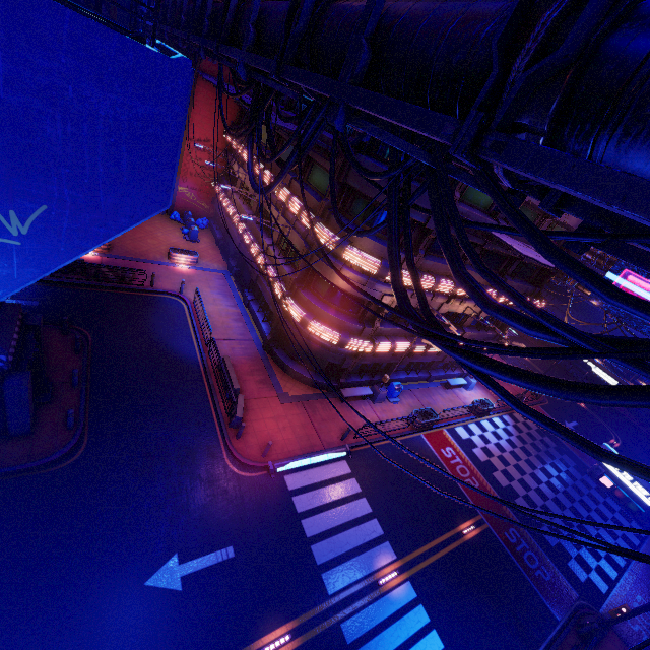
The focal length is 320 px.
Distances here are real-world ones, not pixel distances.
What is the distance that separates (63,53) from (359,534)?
58.0 ft

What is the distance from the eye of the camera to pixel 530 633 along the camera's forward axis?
14.3 metres

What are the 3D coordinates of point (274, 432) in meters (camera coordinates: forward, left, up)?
(16.98, 2.63, -5.60)

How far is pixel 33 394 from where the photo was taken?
1291cm

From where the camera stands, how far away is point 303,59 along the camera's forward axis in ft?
19.6

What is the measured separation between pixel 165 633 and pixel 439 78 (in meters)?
14.8

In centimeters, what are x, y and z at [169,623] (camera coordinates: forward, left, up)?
(998, 479, -916)

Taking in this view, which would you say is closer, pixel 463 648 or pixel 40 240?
pixel 40 240

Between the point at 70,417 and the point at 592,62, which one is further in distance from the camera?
the point at 70,417

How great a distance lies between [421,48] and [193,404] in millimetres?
16655

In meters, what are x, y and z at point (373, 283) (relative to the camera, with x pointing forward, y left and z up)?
(17.12, -2.54, 2.17)

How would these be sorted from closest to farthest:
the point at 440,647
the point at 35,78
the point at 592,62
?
1. the point at 592,62
2. the point at 35,78
3. the point at 440,647

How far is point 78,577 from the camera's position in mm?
9977

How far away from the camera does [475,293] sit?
408cm

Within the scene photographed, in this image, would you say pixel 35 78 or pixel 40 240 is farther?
pixel 40 240

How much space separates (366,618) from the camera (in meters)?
12.2

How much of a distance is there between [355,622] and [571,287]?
3055cm

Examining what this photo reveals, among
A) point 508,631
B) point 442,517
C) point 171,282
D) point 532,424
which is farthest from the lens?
point 532,424

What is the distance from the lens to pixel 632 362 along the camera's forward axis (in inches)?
104

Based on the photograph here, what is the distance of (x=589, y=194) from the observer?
216 centimetres

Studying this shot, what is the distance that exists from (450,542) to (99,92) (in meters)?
21.0

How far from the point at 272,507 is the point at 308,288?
447 inches

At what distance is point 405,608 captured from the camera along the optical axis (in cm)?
1302
